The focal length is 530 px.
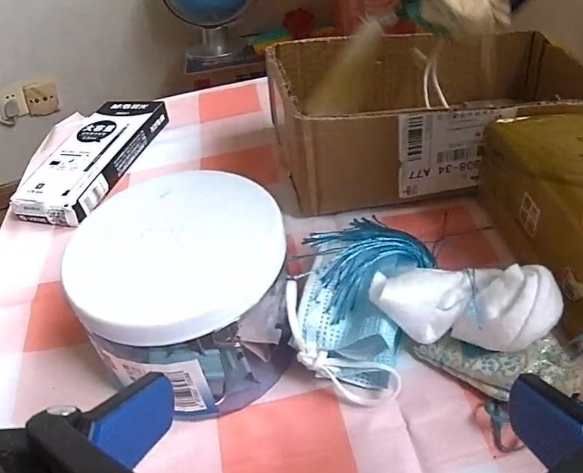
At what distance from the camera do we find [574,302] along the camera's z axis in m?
0.220

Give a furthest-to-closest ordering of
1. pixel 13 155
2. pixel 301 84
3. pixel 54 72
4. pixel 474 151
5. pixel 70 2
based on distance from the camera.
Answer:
pixel 13 155, pixel 54 72, pixel 70 2, pixel 301 84, pixel 474 151

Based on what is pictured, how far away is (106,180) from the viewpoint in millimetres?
376

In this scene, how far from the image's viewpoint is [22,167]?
132.7cm

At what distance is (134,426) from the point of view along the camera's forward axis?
0.374ft

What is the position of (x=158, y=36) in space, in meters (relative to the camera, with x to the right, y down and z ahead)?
(-0.332, -0.488, 1.193)

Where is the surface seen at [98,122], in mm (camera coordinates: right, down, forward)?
(-170, -100, 430)

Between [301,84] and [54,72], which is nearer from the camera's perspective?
[301,84]

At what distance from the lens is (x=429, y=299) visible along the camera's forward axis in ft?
0.682

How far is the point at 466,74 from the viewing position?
15.97 inches

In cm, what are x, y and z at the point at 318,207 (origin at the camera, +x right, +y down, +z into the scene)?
(1.6, -1.8, 31.8)

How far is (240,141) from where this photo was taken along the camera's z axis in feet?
1.354

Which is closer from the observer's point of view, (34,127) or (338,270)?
(338,270)

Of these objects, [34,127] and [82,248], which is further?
[34,127]

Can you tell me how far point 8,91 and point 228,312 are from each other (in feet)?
4.238

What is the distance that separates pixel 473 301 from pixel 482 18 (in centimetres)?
17.9

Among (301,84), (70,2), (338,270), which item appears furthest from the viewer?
(70,2)

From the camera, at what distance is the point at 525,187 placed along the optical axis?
10.04 inches

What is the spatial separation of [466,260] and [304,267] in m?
0.092

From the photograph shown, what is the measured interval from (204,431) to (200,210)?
0.098 metres

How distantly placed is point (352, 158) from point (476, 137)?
0.076 m

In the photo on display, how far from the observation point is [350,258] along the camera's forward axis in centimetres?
25.0

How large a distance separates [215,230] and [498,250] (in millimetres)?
166
